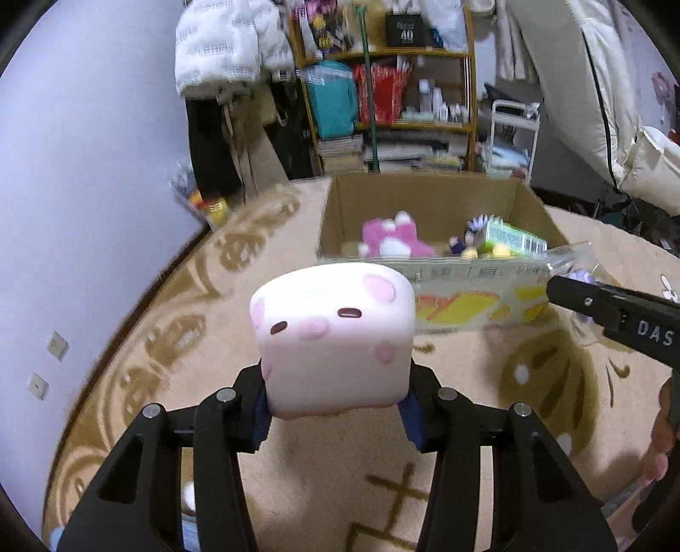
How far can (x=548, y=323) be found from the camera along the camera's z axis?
0.233 meters

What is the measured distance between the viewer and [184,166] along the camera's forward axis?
94.4 centimetres

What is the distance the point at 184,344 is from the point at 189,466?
0.527 ft

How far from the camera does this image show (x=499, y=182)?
0.848 ft

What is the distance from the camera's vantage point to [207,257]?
41.6 cm

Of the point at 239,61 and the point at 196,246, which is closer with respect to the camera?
the point at 239,61

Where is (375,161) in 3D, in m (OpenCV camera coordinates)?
(0.151, -0.449, 0.940)

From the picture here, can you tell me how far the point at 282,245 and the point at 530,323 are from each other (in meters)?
0.362

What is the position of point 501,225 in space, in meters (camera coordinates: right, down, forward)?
(0.159, -0.049, 0.213)

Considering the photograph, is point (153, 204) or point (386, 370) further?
point (153, 204)

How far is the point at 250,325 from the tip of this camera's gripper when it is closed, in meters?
0.195

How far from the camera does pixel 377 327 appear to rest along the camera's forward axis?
7.8cm

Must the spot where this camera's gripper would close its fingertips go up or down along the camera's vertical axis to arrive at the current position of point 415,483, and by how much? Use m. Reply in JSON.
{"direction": "down", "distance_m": 0.137}

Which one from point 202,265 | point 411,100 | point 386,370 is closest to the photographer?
point 386,370

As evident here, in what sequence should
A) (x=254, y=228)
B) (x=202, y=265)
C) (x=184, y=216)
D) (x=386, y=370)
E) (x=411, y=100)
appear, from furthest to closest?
(x=184, y=216) → (x=411, y=100) → (x=254, y=228) → (x=202, y=265) → (x=386, y=370)

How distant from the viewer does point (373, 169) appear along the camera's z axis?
1044mm

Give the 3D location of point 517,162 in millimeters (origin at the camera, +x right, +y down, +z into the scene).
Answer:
(661, -417, 722)

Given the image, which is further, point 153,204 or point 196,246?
point 196,246

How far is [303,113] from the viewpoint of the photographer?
1012 millimetres

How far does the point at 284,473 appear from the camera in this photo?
178 mm

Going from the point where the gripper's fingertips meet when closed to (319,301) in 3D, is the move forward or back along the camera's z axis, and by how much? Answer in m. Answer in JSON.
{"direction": "back", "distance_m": 0.048}

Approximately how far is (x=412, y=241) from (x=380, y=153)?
34.60 inches

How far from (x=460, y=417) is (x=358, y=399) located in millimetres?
33

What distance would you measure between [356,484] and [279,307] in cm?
18.5

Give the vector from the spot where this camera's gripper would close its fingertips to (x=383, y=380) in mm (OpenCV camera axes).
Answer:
(15, -2, -54)

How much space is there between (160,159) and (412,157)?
1092mm

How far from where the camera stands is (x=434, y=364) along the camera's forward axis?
0.235 meters
